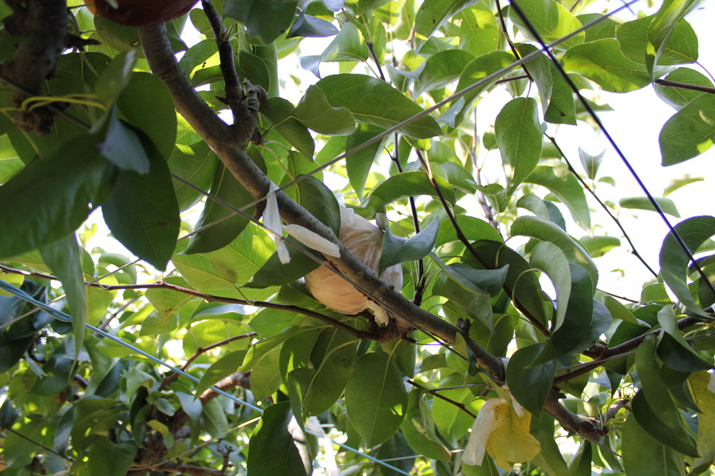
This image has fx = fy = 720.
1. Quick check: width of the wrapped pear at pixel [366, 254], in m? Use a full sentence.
The true width of the wrapped pear at pixel [366, 254] is 0.098m.
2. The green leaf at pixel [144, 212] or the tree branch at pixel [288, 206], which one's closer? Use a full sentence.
Between the tree branch at pixel [288, 206] and the green leaf at pixel [144, 212], the one closer to the camera is the green leaf.
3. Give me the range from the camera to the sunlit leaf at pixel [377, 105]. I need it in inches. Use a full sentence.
The sunlit leaf at pixel [377, 105] lies at roughly 27.5in from the camera.
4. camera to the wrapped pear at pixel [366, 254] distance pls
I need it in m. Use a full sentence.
Looking through the camera, the wrapped pear at pixel [366, 254] is about 0.744m away.
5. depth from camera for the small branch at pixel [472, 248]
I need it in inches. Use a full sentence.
From the lens, the small branch at pixel [472, 248] is about 30.1in away.
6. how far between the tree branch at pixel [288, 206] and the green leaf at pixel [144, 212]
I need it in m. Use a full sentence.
As the crow flies, the tree branch at pixel [288, 206] to the green leaf at pixel [144, 212] is 0.149m.
